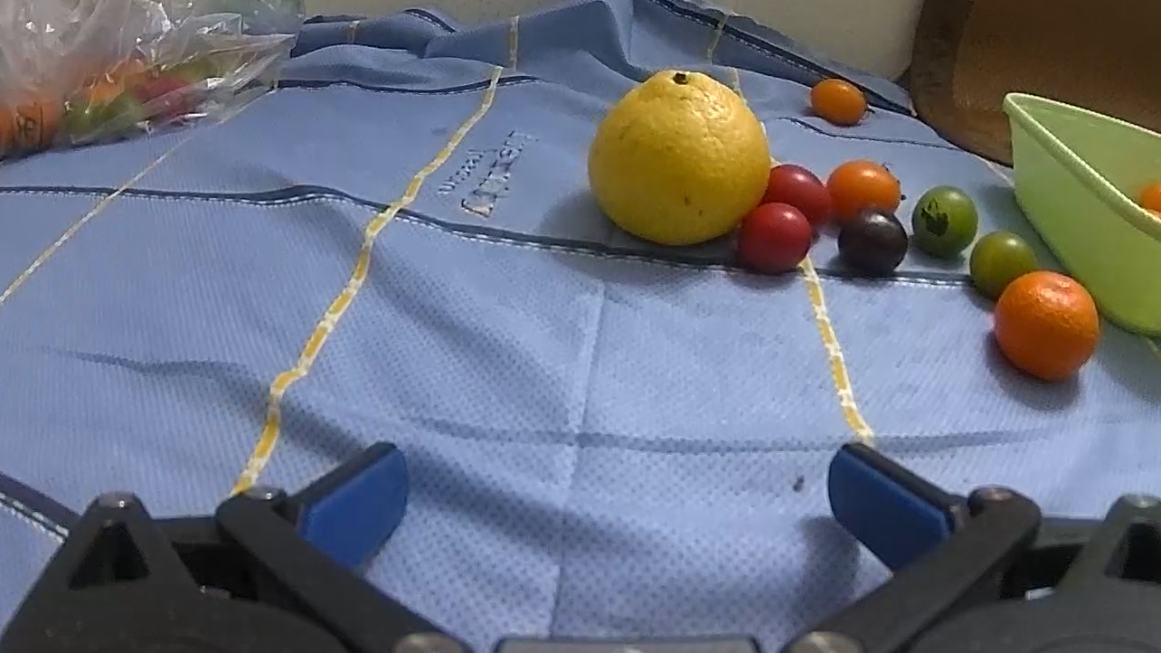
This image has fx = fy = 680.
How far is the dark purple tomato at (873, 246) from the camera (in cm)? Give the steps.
Actual size ~ 2.6 cm
Endpoints: (873, 208), (873, 278)
Size in the image = 278 - 208 = 70 px
Distance from the camera = focal length * actual size / size in the image = 680 * 2.6 / 70 = 25.3 cm
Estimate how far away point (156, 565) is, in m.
0.064
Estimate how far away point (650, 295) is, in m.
0.217
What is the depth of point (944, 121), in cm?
43.1
